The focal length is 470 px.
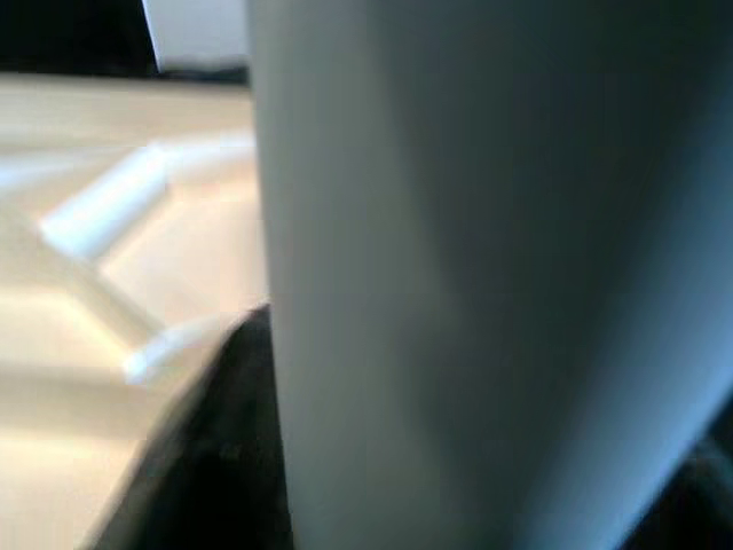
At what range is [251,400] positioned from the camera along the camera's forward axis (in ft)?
0.206

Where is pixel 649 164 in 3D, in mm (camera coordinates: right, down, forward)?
(25, -9, 40)

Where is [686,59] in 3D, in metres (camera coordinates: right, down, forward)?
(0.025, -0.017, 0.036)

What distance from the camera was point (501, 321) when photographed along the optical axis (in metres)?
0.047

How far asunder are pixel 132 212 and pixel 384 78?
19.8cm

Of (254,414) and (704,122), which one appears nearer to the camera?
(704,122)

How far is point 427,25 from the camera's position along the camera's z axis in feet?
0.126

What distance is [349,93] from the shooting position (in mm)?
42

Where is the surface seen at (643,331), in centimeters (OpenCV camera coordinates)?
(2.9, 0.6, 4.8)

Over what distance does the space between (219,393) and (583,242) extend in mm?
49

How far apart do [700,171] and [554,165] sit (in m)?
0.013

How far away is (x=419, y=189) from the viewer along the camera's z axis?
44 mm

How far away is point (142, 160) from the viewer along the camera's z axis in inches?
9.46

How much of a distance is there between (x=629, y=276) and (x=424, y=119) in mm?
25

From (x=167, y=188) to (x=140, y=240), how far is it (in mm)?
54

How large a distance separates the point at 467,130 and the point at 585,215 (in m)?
0.013

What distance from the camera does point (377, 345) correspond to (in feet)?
0.169

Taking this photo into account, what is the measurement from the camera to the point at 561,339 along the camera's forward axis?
48 mm

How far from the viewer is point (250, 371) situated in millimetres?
66

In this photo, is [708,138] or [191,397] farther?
[191,397]
